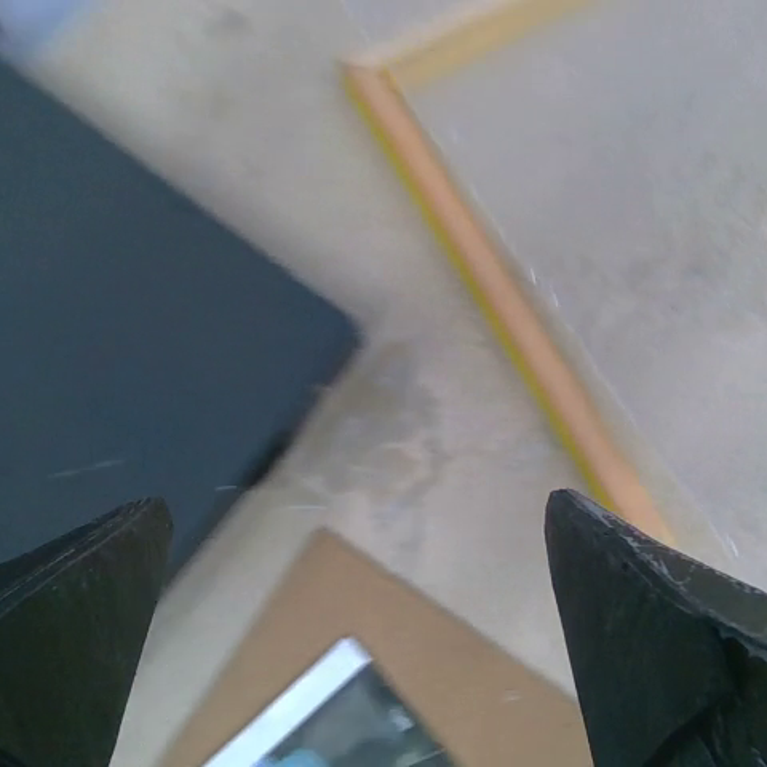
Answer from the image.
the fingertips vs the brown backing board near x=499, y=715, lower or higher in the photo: higher
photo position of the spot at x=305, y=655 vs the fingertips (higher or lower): lower
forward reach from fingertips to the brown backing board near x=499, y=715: 1.6 cm
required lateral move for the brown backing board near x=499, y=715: right
